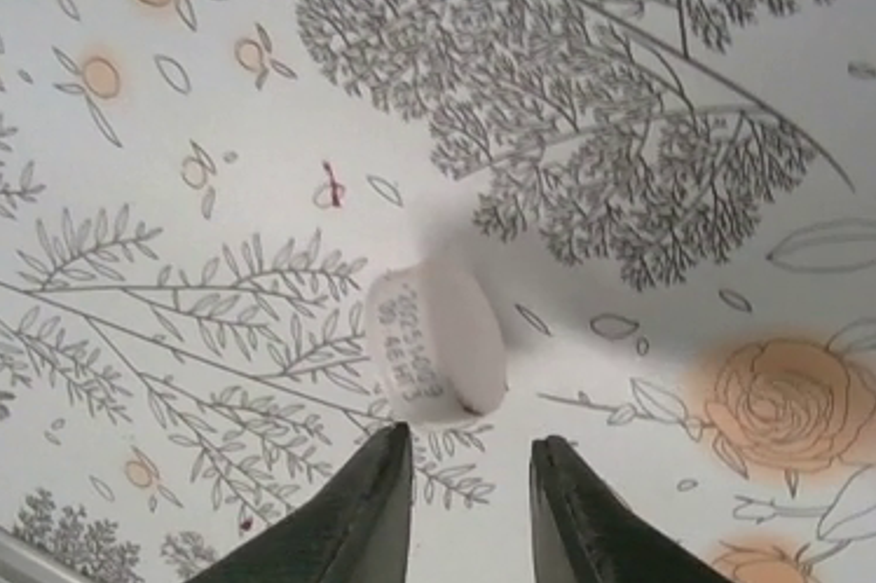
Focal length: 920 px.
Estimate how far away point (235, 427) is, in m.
0.210
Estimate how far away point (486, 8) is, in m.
0.153
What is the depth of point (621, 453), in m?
0.178
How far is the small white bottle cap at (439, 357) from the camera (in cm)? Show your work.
Real size ≈ 3.0 cm
Endpoints: (410, 268), (460, 419)
Apparent size = √((460 - 410)² + (419 - 268)²) = 159 px
Distance from the camera = focal length × real size / apparent size = 920 × 3.0 / 159 = 17.4 cm
